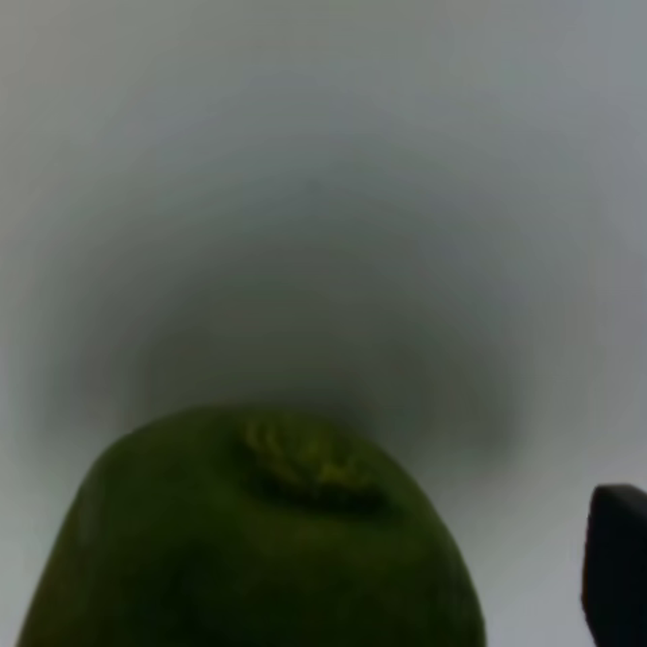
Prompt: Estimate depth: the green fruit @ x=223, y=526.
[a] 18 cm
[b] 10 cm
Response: [b]

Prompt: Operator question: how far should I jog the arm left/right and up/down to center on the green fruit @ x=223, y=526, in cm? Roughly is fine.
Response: 1 cm left / 1 cm up

